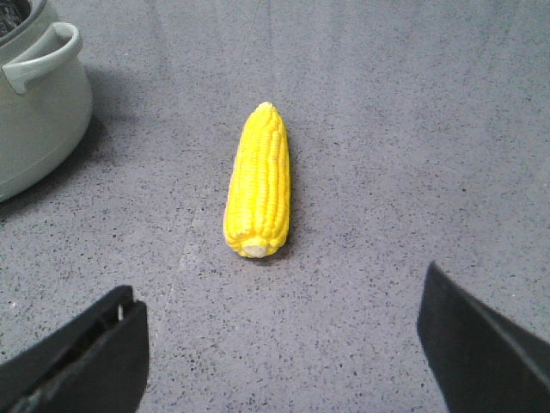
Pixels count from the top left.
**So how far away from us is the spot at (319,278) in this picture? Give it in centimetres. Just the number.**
32.5

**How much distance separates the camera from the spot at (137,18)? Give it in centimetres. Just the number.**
63.7

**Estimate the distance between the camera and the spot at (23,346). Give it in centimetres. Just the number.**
29.4

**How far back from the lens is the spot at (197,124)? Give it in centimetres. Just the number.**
46.1

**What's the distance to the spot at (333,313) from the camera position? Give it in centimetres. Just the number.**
30.5

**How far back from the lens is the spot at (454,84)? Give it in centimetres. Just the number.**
49.9

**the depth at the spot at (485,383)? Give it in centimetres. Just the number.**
8.4

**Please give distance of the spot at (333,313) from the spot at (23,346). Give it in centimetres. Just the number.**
21.6

